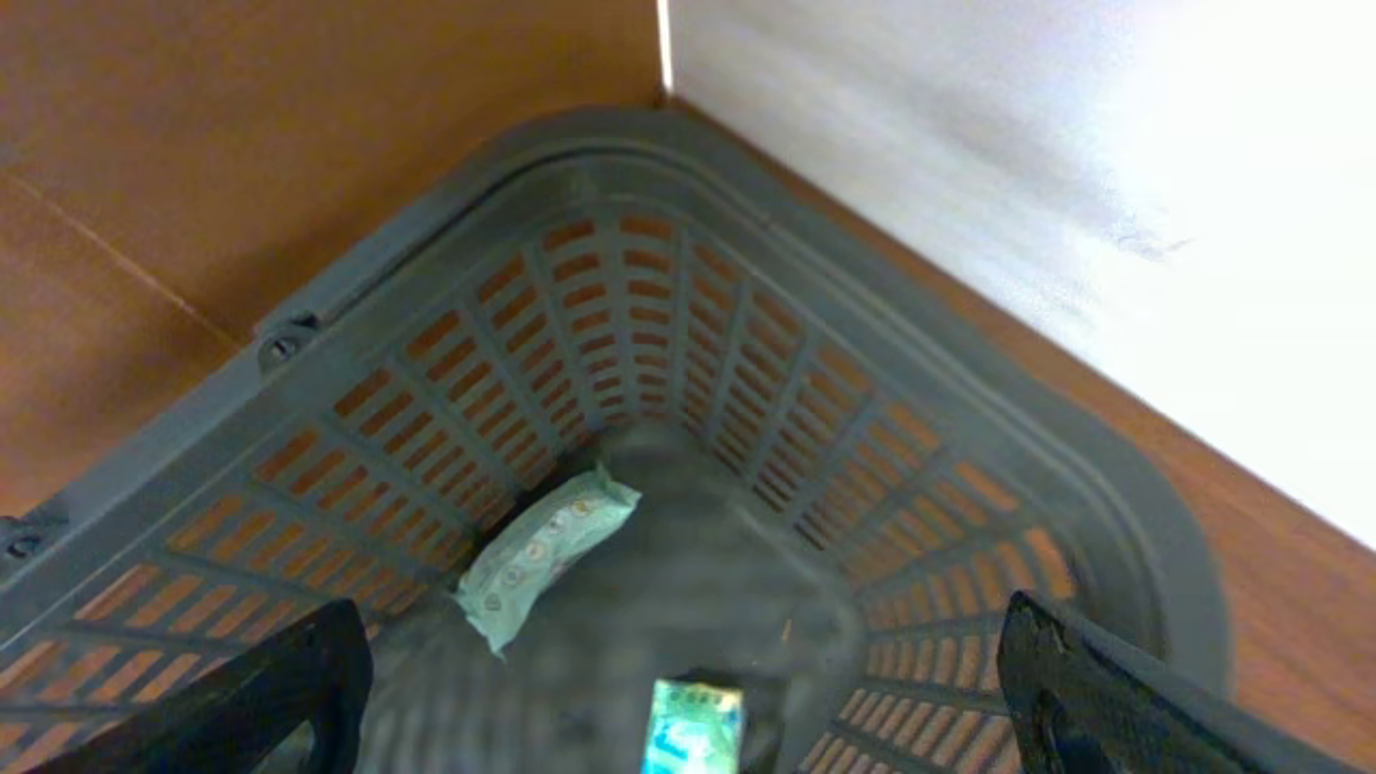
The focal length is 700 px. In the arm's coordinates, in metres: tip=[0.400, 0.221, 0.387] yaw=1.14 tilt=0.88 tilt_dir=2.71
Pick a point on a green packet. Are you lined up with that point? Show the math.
Green packet: pixel (695, 710)
Going straight down, the gripper lands at: (681, 687)
Offset right in the picture ≈ 0.009 m
Offset up in the picture ≈ -0.011 m
Picture right, in the arm's axes = (cos(yaw), sin(yaw)) = (cos(1.14), sin(1.14)) = (0.418, 0.909)
Picture up, in the arm's axes = (-sin(yaw), cos(yaw)) = (-0.909, 0.418)
Move = offset right * picture right + offset up * picture up = 0.009 * (0.418, 0.909) + (-0.011) * (-0.909, 0.418) = (0.014, 0.004) m
Goal = tip + move = (0.400, 0.221) + (0.014, 0.004) = (0.414, 0.225) m
Length of the move = sqrt(0.014^2 + 0.004^2) = 0.015 m
Lined up (within 0.02 m)? 0.015 < 0.02, so yes
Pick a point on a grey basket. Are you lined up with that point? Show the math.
Grey basket: pixel (609, 289)
Going straight down, the gripper lands at: (681, 687)
Offset right in the picture ≈ -0.037 m
Offset up in the picture ≈ 0.174 m
Picture right, in the arm's axes = (cos(yaw), sin(yaw)) = (cos(1.14), sin(1.14)) = (0.418, 0.909)
Picture up, in the arm's axes = (-sin(yaw), cos(yaw)) = (-0.909, 0.418)
Move = offset right * picture right + offset up * picture up = -0.037 * (0.418, 0.909) + 0.174 * (-0.909, 0.418) = (-0.174, 0.039) m
Goal = tip + move = (0.400, 0.221) + (-0.174, 0.039) = (0.226, 0.260) m
Length of the move = sqrt((-0.174)^2 + 0.039^2) = 0.178 m
Lined up (within 0.02 m)? 0.178 >= 0.02, so no
